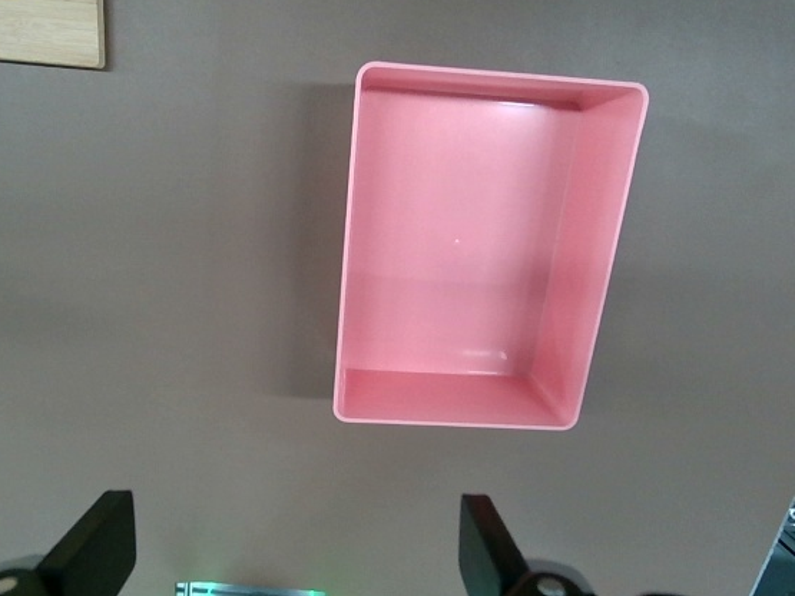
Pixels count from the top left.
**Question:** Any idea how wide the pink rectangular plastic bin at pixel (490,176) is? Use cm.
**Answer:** 25.2

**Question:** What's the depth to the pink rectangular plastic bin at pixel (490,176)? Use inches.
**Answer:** 22.1

